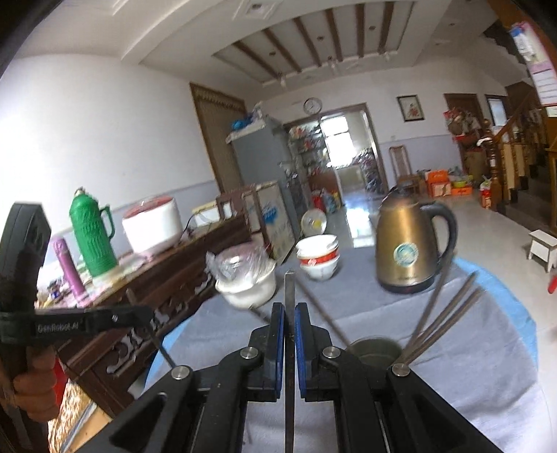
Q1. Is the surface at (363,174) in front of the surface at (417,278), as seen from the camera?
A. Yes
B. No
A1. B

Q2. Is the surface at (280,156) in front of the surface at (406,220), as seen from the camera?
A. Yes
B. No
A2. B

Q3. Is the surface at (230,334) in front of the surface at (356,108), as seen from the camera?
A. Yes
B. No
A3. A

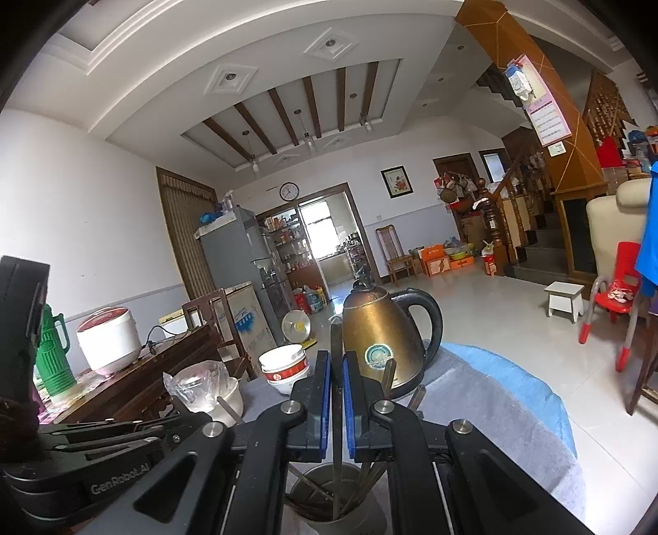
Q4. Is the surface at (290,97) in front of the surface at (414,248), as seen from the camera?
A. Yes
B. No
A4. A

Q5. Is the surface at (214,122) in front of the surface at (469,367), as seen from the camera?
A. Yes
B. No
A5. B

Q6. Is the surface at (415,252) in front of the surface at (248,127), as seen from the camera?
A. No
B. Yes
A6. A

